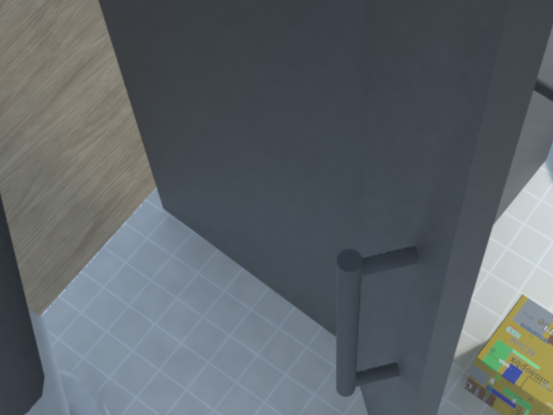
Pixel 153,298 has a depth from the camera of 82.7cm.
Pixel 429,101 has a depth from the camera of 35.3cm.
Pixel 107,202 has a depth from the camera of 169.4cm.
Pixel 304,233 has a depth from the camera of 68.2cm.
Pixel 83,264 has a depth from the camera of 164.2cm.
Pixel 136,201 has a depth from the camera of 169.2cm.
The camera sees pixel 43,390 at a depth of 64.2cm.
